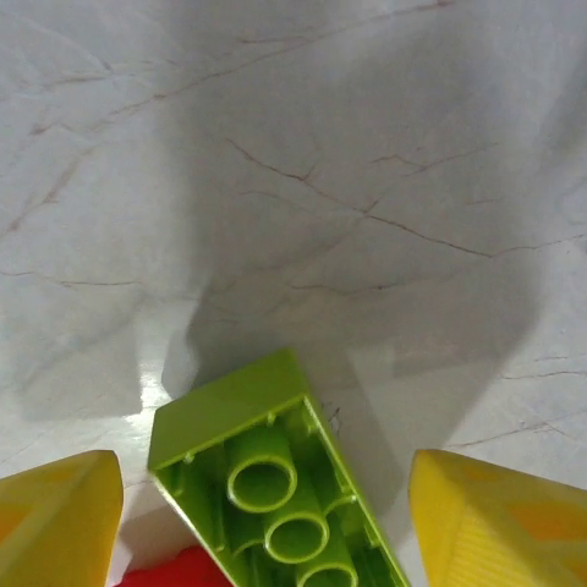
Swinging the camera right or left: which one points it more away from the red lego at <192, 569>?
right

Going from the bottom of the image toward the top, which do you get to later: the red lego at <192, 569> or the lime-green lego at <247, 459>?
the lime-green lego

